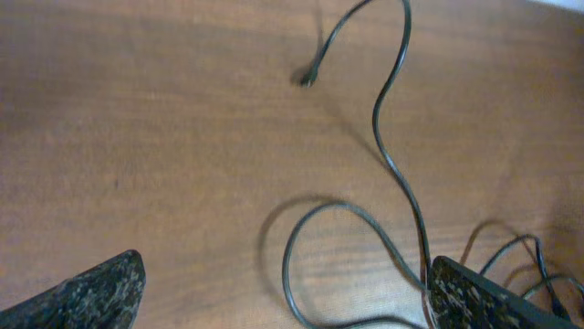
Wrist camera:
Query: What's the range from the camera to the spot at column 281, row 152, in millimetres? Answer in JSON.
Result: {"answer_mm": 306}
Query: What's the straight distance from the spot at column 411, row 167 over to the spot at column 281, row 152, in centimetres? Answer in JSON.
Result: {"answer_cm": 16.5}
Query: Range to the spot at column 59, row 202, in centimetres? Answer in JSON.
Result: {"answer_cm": 23.1}
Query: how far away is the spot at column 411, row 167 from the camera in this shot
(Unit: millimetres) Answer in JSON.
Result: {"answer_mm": 359}
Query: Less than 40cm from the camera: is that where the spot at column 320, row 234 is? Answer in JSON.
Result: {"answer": true}
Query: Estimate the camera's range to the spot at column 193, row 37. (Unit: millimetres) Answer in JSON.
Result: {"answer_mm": 304}
